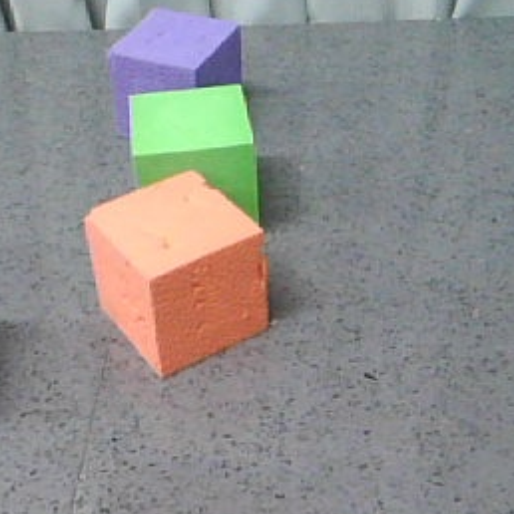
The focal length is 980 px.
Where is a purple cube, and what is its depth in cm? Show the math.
Pixel: (172, 52)
Edges: (111, 85), (238, 26)
Apparent size = √((238 - 111)² + (85 - 26)²) = 140 px
Physical size ≈ 8.3 cm
Distance from the camera = focal length × physical size / apparent size = 980 × 8.3 / 140 = 58.1 cm
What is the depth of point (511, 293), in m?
0.483
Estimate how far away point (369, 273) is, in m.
0.501
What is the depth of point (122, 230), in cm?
44.0
